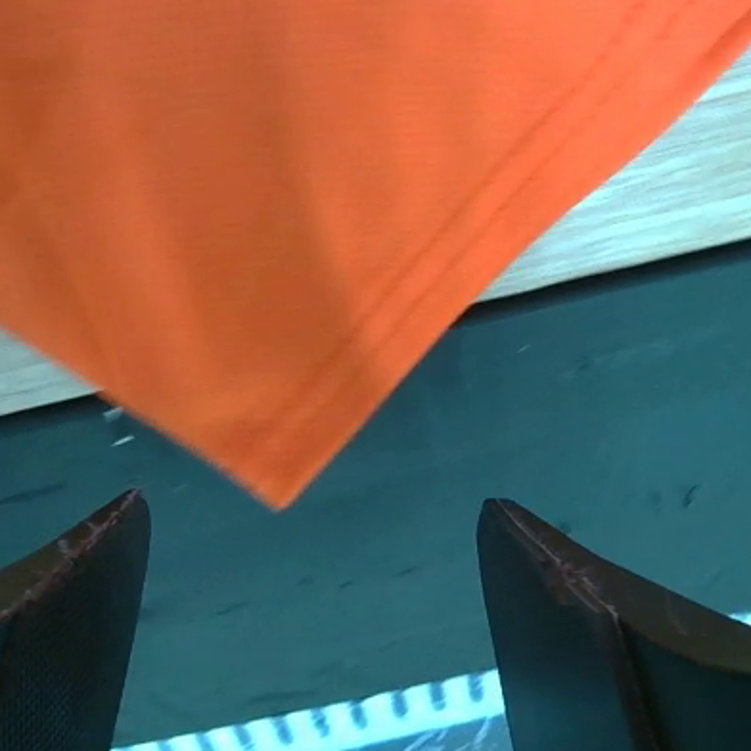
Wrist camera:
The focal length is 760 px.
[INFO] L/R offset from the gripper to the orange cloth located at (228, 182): 1.5 cm left
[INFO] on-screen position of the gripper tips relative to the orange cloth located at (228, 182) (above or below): below
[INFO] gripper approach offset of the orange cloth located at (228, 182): 3.8 cm
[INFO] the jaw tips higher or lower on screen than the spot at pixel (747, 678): higher
